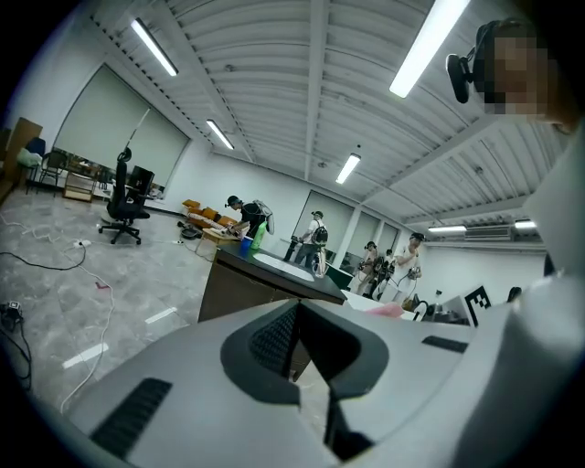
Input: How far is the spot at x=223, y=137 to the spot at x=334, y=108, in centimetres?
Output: 268.7 cm
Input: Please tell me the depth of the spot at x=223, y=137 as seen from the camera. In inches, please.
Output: 110.3 in
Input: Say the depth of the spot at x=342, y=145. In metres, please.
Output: 2.341 m
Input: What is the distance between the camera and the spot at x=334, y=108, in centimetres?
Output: 157.9 cm
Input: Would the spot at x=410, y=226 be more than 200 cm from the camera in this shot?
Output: yes
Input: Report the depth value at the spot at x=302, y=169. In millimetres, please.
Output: 3960 mm
